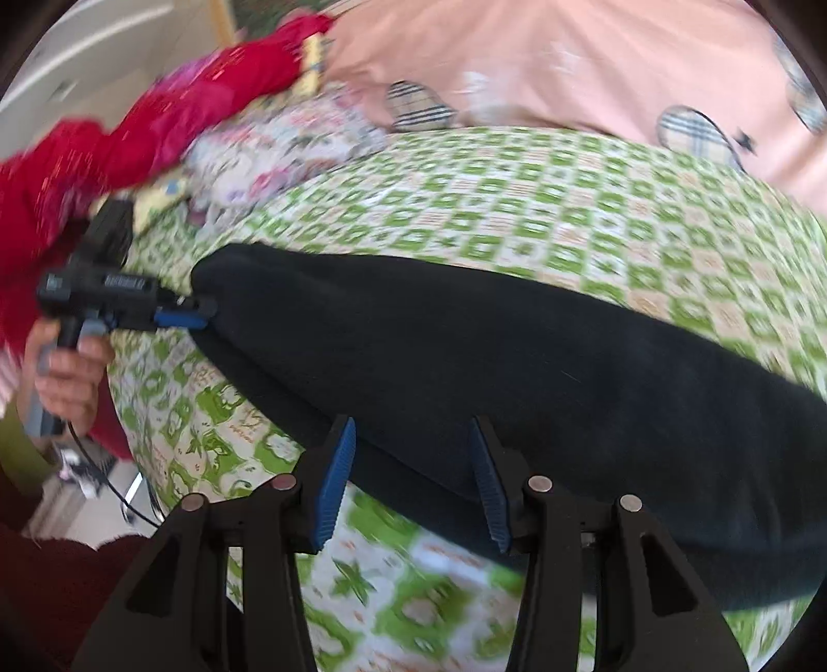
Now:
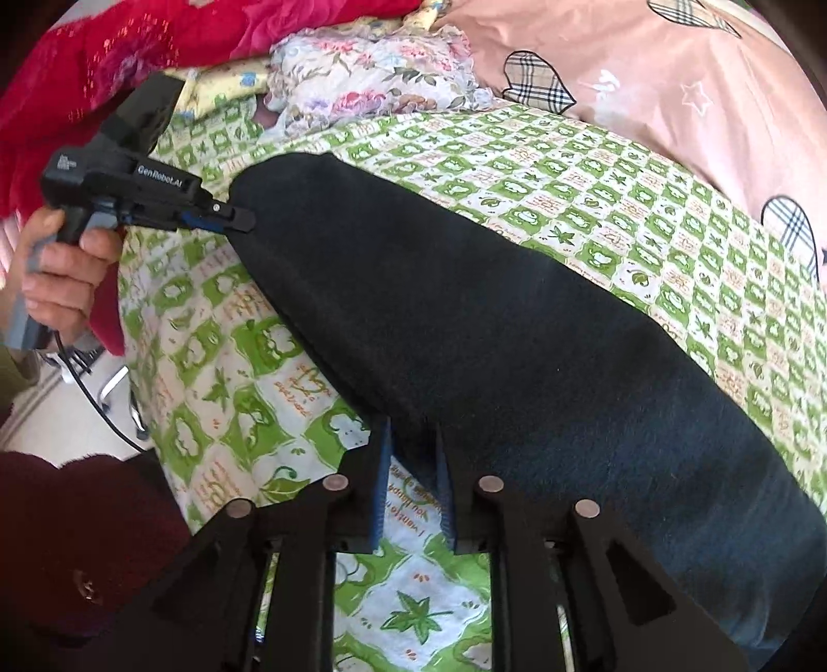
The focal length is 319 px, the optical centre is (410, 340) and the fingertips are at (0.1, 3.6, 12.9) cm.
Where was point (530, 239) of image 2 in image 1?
[415, 256]
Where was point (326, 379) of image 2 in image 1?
[263, 414]
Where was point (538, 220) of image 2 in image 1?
[424, 236]
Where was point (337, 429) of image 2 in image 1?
[273, 445]
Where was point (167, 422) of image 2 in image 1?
[166, 478]
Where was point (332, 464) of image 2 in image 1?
[276, 473]
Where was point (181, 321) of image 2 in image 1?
[162, 403]
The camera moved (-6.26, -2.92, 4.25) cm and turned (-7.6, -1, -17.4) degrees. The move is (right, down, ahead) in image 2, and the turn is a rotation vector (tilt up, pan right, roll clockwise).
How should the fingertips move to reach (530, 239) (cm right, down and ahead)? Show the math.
Same point in image 1: (415, 256)
Lens distortion: too large to triangulate
Depth ≈ 25.3 cm
Right of the camera ≈ 10.5 cm
Down from the camera ≈ -8.8 cm
From the fingertips = (right, down, depth) − fingertips = (10.5, -8.8, 25.3) − (0.1, 3.6, 12.9) = (10.4, -12.4, 12.4) cm
Would the fingertips close on that exact spot? no
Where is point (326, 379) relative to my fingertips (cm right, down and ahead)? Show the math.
Same point in image 1: (263, 414)
Lens distortion: too large to triangulate
Depth ≈ 16.5 cm
Right of the camera ≈ -4.5 cm
Down from the camera ≈ 2.1 cm
From the fingertips = (right, down, depth) − fingertips = (-4.5, 2.1, 16.5) − (0.1, 3.6, 12.9) = (-4.6, -1.5, 3.6) cm
Would the fingertips close on that exact spot? no
